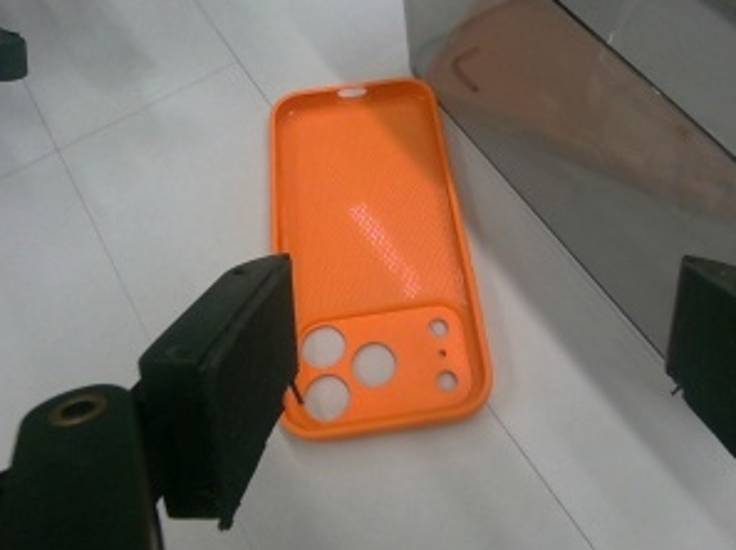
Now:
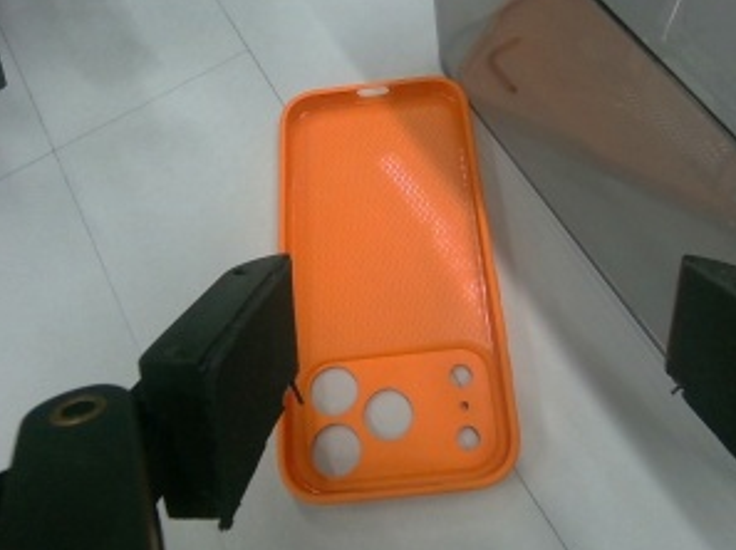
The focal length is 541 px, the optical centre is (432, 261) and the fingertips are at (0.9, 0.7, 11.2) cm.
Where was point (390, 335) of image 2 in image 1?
[373, 297]
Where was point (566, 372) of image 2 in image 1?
[531, 323]
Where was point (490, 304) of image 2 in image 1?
[463, 268]
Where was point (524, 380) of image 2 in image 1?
[494, 329]
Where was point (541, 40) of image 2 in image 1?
[498, 49]
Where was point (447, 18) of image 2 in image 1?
[415, 31]
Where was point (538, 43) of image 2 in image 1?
[496, 51]
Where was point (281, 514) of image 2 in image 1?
[277, 455]
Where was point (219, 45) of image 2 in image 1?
[211, 57]
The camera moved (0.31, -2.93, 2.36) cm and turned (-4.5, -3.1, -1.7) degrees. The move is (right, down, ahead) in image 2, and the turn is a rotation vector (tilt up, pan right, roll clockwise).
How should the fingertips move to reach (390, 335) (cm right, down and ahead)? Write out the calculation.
Same point in image 1: (373, 297)
Lens distortion: small
Corrected for the turn = (373, 297) rotated by (4.5, 3.1, 1.7) degrees = (402, 253)
Parallax in y = 253 - 335 = -82 px
Pixels from centre = 253 - 261 = -8 px
Depth = (focal length · move down - pixels from centre · move ahead) / parallax = (541 · (-2.93) - (-8) · 2.36) / (-82) = (-1585.13 - (-18.88)) / (-82) = -1566.25 / (-82) = 19.1 cm
Right of the camera = (x - centre x) · depth / focal length = (390 - 432) · 19.1 / 541 = -1.5 cm
Down from the camera = (y - centre y) · depth / focal length = (335 - 261) · 19.1 / 541 = 2.6 cm
From the fingertips = (right, down, depth) - fingertips = (-1.5, 2.6, 19.1) - (0.9, 0.7, 11.2) = (-2.4, 1.9, 7.9) cm
Between the fingers? no
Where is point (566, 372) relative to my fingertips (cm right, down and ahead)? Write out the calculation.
Same point in image 1: (531, 323)
Lens distortion: small
Corrected for the turn = (531, 323) rotated by (4.5, 3.1, 1.7) degrees = (560, 284)
Parallax in y = 284 - 372 = -88 px
Pixels from centre = 284 - 261 = 23 px
Depth = (focal length · move down - pixels from centre · move ahead) / parallax = (541 · (-2.93) - 23 · 2.36) / (-88) = (-1585.13 - 54.28) / (-88) = -1639.41 / (-88) = 18.6 cm
Right of the camera = (x - centre x) · depth / focal length = (566 - 432) · 18.6 / 541 = 4.6 cm
Down from the camera = (y - centre y) · depth / focal length = (372 - 261) · 18.6 / 541 = 3.8 cm
From the fingertips = (right, down, depth) - fingertips = (4.6, 3.8, 18.6) - (0.9, 0.7, 11.2) = (3.7, 3.1, 7.4) cm
Between the fingers? no
